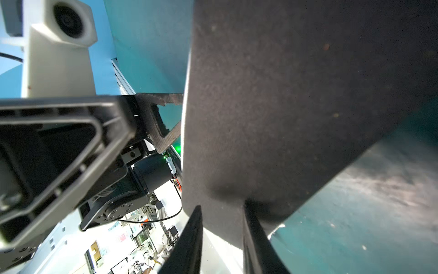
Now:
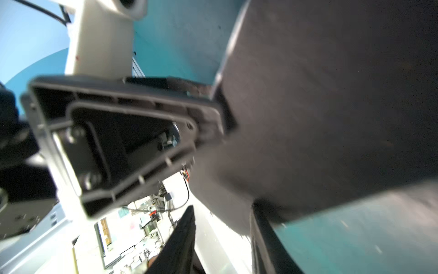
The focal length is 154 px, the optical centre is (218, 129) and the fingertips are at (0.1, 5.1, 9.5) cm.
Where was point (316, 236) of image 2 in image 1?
[306, 237]
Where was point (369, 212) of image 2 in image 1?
[353, 212]
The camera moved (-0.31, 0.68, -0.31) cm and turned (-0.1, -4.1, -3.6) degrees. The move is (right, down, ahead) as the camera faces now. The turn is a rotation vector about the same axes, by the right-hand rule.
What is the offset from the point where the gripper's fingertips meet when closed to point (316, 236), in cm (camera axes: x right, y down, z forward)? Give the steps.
Same point in image 1: (306, 237)
Lens distortion: small
Corrected for the turn = (306, 237) rotated by (0.1, 4.1, 3.6) degrees = (314, 247)
Shift in y = 247 − 236 = 11 px
Pixels from centre = 247 − 129 = 118 px
Depth = (focal length × move down − pixels from centre × move ahead) ÷ shift = (154 × 0.68 − 118 × (-0.31)) ÷ 11 = (104.72 − (-36.58)) ÷ 11 = 141.3 ÷ 11 = 12.8 cm
Right of the camera ≈ 8.2 cm
Down from the camera ≈ 8.3 cm
From the fingertips = (right, down, depth) − fingertips = (8.2, 8.3, 12.8) − (0.1, 5.1, 9.5) = (8.1, 3.2, 3.3) cm
Between the fingers? no
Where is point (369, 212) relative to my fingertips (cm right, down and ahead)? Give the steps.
Same point in image 1: (353, 212)
Lens distortion: small
Corrected for the turn = (353, 212) rotated by (0.1, 4.1, 3.6) degrees = (368, 227)
Shift in y = 227 − 212 = 15 px
Pixels from centre = 227 − 129 = 98 px
Depth = (focal length × move down − pixels from centre × move ahead) ÷ shift = (154 × 0.68 − 98 × (-0.31)) ÷ 15 = (104.72 − (-30.38)) ÷ 15 = 135.1 ÷ 15 = 9.0 cm
Right of the camera ≈ 8.8 cm
Down from the camera ≈ 4.5 cm
From the fingertips = (right, down, depth) − fingertips = (8.8, 4.5, 9.0) − (0.1, 5.1, 9.5) = (8.7, -0.6, -0.5) cm
Between the fingers? no
